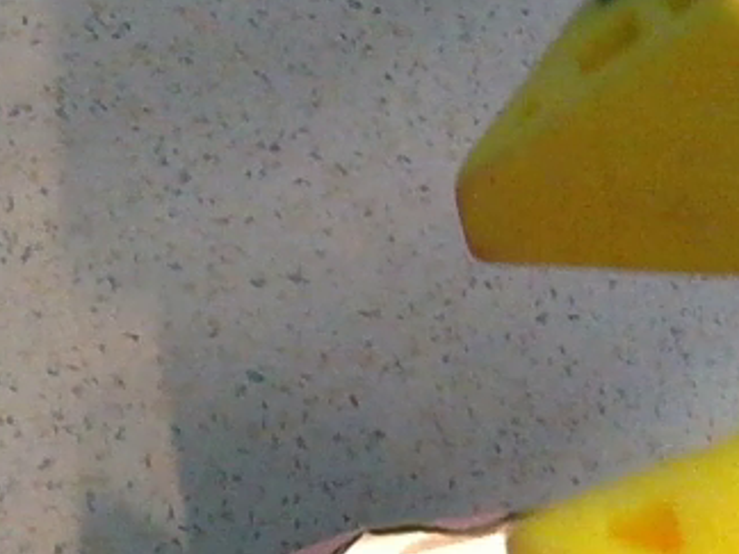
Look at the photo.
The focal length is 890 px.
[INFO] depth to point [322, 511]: 23.4 cm
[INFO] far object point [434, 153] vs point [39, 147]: point [434, 153]
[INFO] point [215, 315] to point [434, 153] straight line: 9.1 cm
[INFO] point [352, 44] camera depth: 28.1 cm
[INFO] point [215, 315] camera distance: 23.6 cm
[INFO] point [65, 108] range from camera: 23.4 cm
